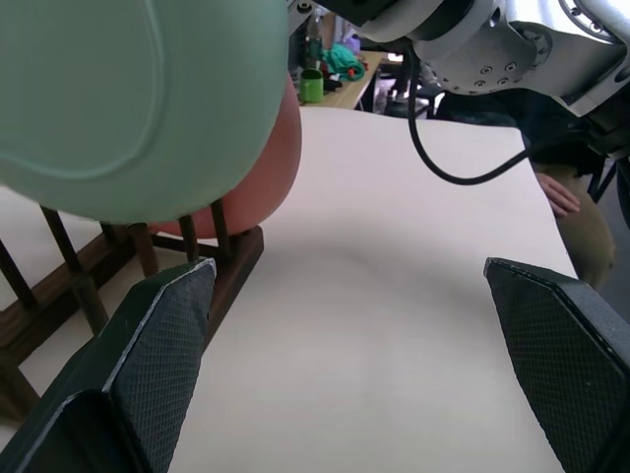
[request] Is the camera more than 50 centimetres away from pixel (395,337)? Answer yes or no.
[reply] No
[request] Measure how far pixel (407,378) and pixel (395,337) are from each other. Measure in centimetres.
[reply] Around 3.0 centimetres.
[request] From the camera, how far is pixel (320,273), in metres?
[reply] Maybe 0.291 metres.
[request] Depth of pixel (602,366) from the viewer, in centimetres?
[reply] It's 6.1 centimetres away.
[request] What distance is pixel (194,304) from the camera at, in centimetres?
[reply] Its depth is about 8.7 centimetres.
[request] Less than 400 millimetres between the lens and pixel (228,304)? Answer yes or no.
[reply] Yes
